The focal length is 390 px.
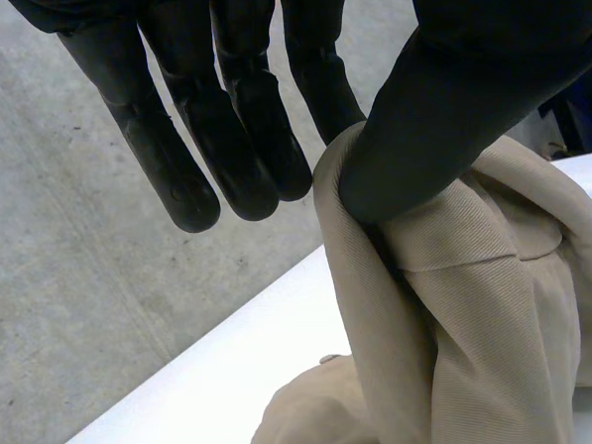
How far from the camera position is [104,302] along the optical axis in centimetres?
64.5

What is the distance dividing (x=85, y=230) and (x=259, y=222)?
0.322 meters

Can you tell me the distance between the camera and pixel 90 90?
661mm

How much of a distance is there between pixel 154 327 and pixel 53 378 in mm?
163

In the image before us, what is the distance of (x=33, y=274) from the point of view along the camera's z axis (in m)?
0.596

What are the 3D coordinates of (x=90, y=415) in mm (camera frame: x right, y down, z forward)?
(-329, 311, 618)

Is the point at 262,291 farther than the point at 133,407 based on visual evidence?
Yes

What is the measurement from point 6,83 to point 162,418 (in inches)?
21.85

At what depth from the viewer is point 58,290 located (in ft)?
2.006

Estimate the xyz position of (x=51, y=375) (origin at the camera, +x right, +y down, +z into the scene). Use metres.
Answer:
(-0.378, 0.237, 0.596)

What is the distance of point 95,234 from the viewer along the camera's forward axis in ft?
2.123

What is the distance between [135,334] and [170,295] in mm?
86

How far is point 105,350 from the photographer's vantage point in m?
0.640

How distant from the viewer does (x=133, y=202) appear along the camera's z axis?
0.684 m

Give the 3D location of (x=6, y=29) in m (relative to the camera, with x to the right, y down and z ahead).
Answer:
(-0.450, -0.300, 0.604)

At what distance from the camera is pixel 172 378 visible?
2.060ft

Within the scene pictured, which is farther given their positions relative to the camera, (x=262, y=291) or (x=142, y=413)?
(x=262, y=291)

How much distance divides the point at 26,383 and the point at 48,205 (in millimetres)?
270

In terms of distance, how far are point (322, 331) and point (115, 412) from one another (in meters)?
0.363

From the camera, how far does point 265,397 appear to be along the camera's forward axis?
1.510ft
